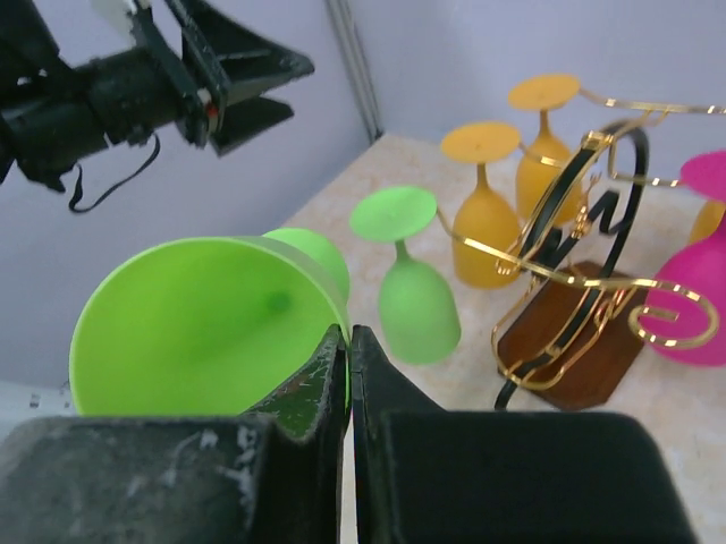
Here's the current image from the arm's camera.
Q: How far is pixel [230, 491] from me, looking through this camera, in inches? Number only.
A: 1.2
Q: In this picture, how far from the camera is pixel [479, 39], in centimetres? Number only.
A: 74.4
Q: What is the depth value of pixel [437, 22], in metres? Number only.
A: 0.774
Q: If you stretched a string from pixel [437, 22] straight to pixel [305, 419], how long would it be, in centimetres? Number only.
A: 85.4
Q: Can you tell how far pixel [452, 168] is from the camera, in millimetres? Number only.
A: 863
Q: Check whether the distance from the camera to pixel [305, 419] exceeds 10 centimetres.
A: no
